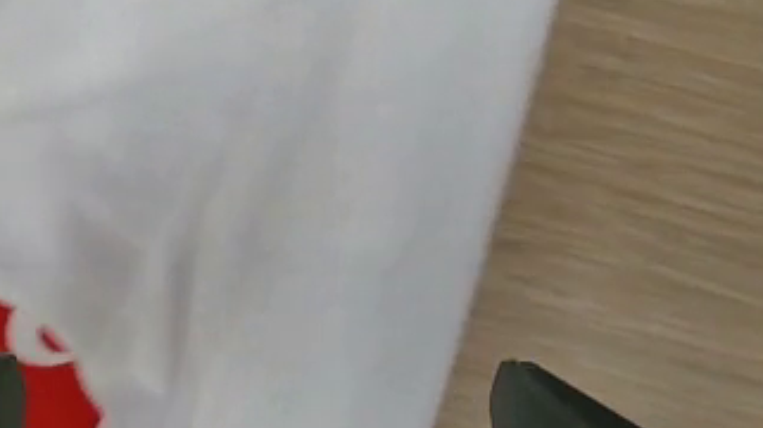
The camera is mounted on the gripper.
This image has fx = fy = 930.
How far is the white cloth located at (129, 20) from my fingertips?
168 mm
